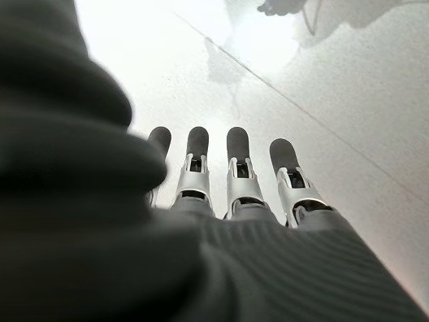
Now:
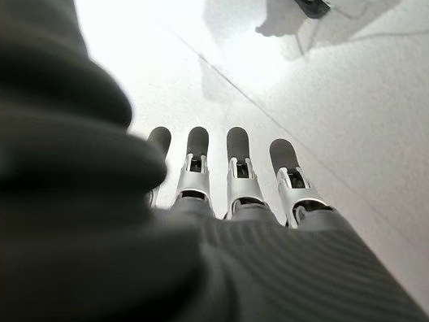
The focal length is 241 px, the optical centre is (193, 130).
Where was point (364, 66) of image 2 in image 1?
[393, 42]
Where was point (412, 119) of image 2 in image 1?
out of view
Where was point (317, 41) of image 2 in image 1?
[341, 19]
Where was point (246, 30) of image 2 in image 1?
[264, 14]
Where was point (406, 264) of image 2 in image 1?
out of view
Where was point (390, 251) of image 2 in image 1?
[423, 229]
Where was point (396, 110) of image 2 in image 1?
[428, 86]
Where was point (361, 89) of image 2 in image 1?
[390, 67]
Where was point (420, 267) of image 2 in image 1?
out of view
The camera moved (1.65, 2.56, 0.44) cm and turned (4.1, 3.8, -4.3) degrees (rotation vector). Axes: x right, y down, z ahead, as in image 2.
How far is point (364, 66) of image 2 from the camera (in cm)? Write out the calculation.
In image 1: (393, 42)
Lens distortion: small
Without the rotation = (393, 42) rotated by (-4.1, -3.8, 4.3) degrees = (369, 78)
Shift in y = 78 - 66 = 12 px
Pixels from centre = 78 - 130 = -52 px
Depth = (focal length * move down - pixels from centre * move ahead) / shift = (241 * 2.56 - (-52) * 0.44) / 12 = (616.96 - (-22.88)) / 12 = 639.84 / 12 = 53.3 cm
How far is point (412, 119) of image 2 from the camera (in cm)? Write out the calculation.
In image 1: out of view, so can't triangulate
Estimated depth: about 52.7 cm
